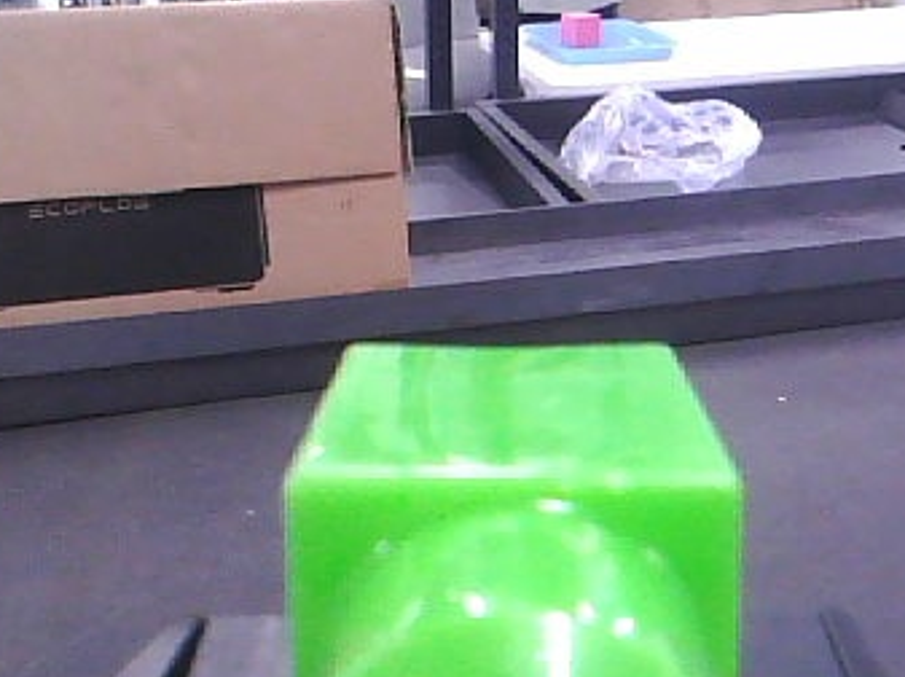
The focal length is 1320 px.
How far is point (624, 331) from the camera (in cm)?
102.8
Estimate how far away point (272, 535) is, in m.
0.798
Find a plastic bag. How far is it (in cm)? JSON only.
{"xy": [640, 138], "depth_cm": 174.1}
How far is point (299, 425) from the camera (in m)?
0.933
